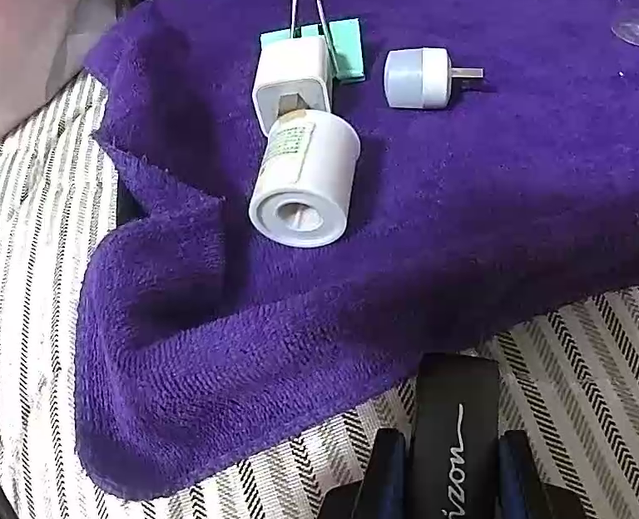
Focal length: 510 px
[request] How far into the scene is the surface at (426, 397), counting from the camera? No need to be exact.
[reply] The camera is 5 in from the surface at (426, 397).
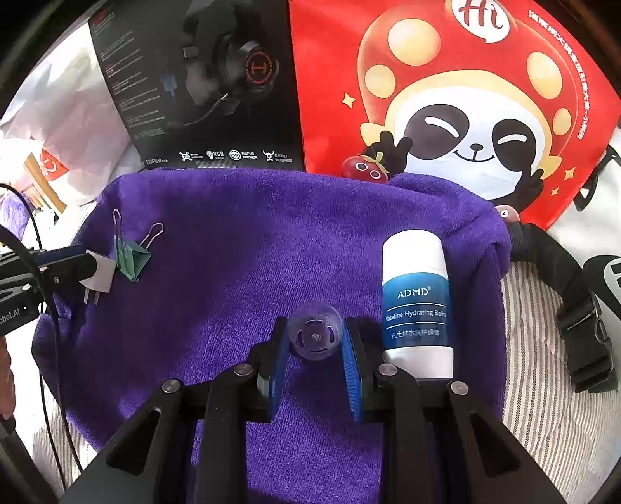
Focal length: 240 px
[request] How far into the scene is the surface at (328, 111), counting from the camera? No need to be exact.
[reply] The camera is 5 in from the surface at (328, 111).
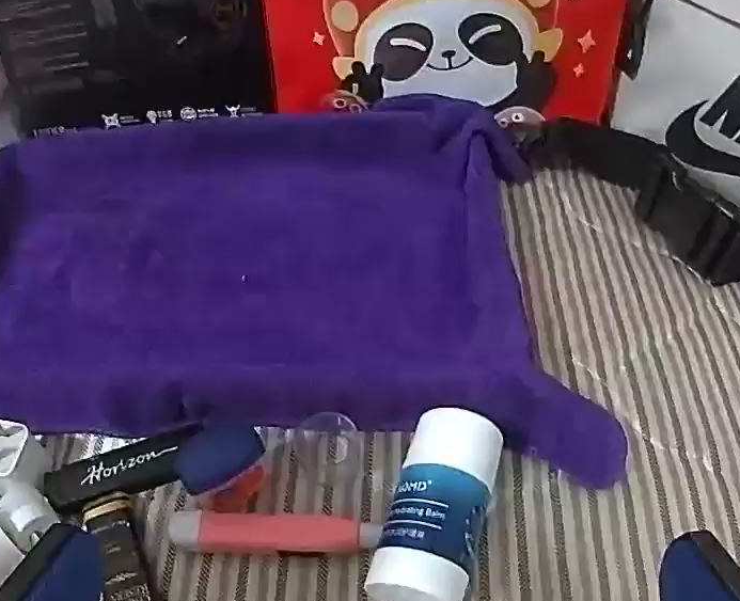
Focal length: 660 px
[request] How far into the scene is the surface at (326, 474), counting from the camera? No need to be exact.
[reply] The camera is 11 in from the surface at (326, 474).
